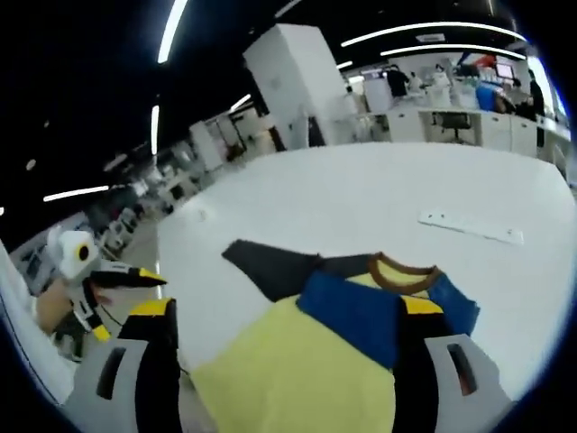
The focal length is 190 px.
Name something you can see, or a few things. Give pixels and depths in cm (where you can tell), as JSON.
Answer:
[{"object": "thin pale strip", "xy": [469, 227]}, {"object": "shirt", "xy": [297, 379], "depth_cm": 20.8}]

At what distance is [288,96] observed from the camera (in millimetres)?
2590

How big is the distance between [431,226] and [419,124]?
200.5 centimetres

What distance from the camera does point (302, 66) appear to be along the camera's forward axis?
2.133 meters

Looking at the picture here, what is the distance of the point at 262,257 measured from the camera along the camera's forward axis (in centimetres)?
49.7

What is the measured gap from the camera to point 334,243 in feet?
1.448

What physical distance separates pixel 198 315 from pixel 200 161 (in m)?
6.845

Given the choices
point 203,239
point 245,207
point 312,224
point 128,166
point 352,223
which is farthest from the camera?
point 128,166

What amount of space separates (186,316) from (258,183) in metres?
0.818

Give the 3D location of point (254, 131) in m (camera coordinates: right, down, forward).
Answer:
(-1.292, -3.634, 7.479)

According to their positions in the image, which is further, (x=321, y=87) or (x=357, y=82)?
(x=357, y=82)

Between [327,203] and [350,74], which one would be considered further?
[350,74]

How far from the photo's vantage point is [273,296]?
37.2cm

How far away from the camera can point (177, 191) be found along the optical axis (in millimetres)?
5406

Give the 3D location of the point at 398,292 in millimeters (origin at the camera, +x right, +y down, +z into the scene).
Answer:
(190, 126, 262)

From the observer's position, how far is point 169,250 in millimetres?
813

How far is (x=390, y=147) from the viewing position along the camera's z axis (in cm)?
80.1

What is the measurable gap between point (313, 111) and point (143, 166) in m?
5.162
